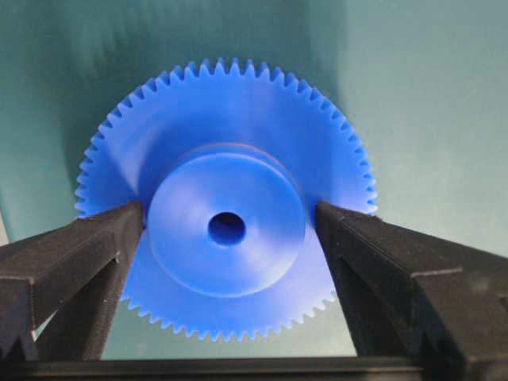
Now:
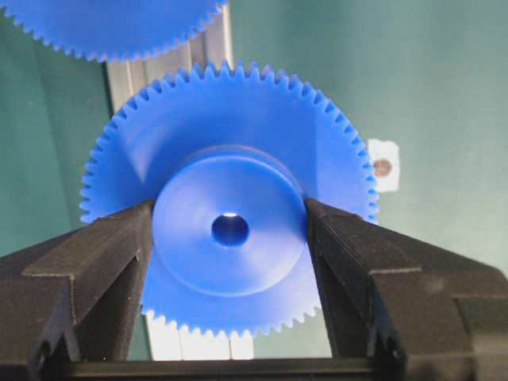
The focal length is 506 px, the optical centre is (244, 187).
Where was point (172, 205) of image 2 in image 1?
moved
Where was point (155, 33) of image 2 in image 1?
out of view
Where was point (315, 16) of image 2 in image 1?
out of view
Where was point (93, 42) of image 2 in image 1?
out of view
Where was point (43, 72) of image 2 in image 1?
out of view
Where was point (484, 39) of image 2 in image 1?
out of view
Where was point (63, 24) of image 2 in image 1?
out of view
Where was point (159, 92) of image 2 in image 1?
moved
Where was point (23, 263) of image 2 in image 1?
on the gripper
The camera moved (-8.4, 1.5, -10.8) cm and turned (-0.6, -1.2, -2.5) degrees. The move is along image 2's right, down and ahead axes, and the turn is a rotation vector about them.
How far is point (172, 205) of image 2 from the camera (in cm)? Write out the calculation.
Match in image 1: it moved, so can't triangulate
Estimated depth: about 14.3 cm
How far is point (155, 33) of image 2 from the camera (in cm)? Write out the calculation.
Match in image 1: out of view, so can't triangulate
Estimated depth: about 22.7 cm
